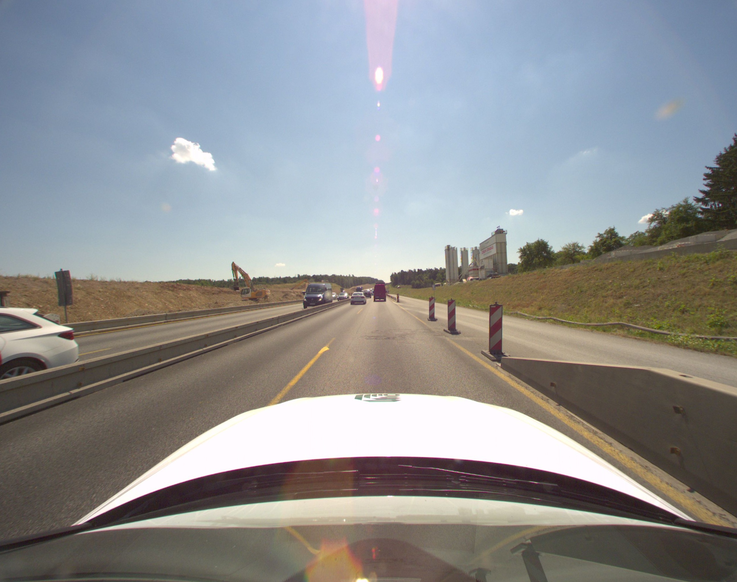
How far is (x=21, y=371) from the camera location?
3.95m

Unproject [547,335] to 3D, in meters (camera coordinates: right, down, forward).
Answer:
(5.84, 1.54, 9.24)

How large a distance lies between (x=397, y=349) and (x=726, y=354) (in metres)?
8.05

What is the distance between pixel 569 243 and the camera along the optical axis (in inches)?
2782

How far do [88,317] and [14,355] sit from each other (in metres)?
1.30

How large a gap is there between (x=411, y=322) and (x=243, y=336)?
7.86 meters

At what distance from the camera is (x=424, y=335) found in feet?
31.4

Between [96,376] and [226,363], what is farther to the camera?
[226,363]

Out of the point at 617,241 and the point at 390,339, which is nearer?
the point at 390,339

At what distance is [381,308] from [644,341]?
18014mm

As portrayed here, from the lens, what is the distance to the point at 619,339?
332 inches

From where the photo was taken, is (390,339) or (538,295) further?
(538,295)

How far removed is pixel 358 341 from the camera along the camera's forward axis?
28.1ft

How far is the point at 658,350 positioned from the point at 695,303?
7195 mm

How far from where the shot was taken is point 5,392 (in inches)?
134

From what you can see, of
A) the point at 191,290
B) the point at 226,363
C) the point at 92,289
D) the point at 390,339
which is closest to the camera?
the point at 226,363

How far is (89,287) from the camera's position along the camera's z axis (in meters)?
39.4

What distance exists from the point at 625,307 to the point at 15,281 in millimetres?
57322

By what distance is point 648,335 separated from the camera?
367 inches

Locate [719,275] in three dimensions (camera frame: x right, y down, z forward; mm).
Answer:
(14838, -604, 11835)

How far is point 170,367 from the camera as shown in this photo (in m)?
5.82

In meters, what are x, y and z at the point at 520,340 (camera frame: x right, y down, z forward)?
(4.48, 1.54, 8.43)

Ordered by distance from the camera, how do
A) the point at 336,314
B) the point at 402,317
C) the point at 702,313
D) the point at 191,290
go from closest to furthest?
the point at 702,313, the point at 402,317, the point at 336,314, the point at 191,290
